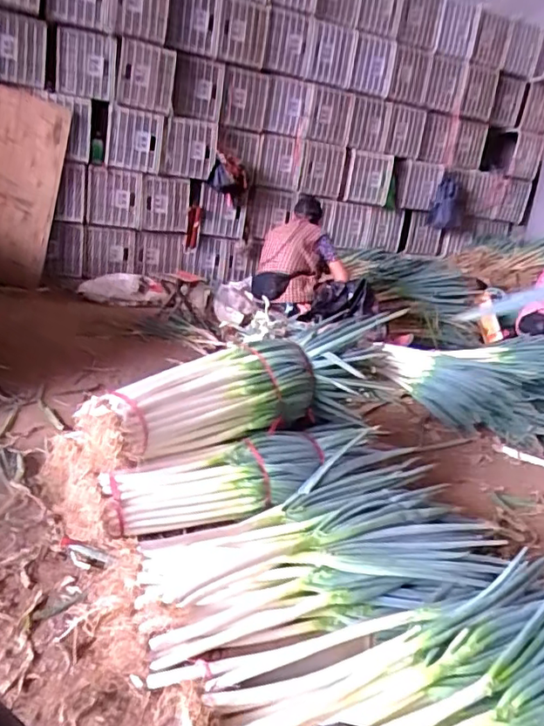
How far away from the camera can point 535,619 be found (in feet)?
3.308

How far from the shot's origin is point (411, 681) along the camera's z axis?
0.899 metres

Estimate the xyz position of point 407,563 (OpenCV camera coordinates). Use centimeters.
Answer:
(29.8, 43.9, 125.2)

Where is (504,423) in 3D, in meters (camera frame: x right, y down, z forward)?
(1.020, 0.266, 2.503)

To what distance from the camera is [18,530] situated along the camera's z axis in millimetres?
1461

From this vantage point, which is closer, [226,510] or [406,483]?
[226,510]

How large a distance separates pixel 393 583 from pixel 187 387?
2.381 ft

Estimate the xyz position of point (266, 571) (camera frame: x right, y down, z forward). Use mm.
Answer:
(-12, 454, 1244)

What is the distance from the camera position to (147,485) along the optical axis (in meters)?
1.448

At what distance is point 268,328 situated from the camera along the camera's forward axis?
112.41 inches

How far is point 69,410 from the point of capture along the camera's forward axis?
222.5 cm

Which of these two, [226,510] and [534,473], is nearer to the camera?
[226,510]

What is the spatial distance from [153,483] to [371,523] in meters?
0.552

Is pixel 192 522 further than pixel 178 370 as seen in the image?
No

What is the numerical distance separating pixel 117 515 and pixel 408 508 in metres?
0.720

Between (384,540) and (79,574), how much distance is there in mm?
692

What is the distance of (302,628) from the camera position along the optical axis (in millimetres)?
1183

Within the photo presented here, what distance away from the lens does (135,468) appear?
4.735 feet

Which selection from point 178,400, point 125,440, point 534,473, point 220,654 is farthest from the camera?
point 534,473

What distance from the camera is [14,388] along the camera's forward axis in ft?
7.651

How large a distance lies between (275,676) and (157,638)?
282 millimetres

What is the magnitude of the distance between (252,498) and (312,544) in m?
0.282

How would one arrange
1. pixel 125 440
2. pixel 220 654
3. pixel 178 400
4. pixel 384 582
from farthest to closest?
pixel 178 400, pixel 125 440, pixel 384 582, pixel 220 654
